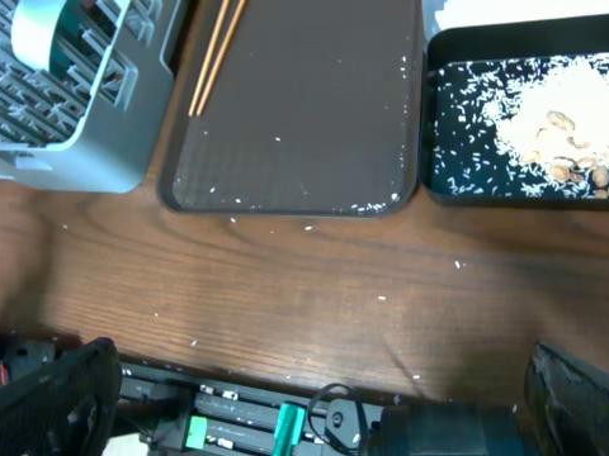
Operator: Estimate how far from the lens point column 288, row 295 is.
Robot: I'd estimate 40.5cm.
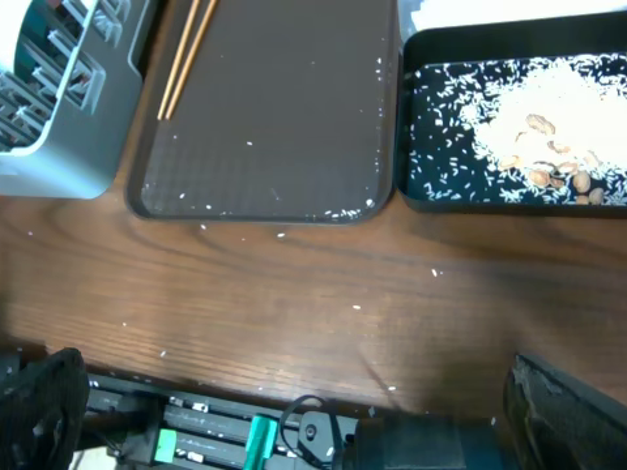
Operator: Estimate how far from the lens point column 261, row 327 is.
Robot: I'd estimate 39.5cm.
